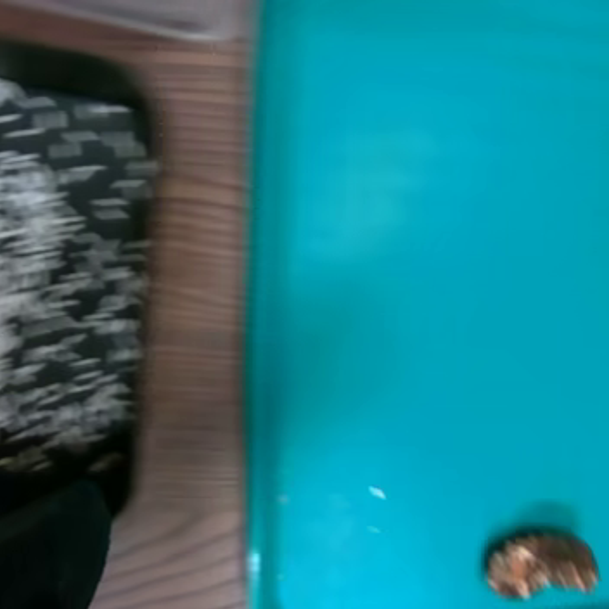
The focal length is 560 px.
Q: Find the offset of the teal tray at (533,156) from the fingertip point, expressed in the gripper frame.
A: 7.9 cm right, 1.8 cm up, 22.2 cm forward
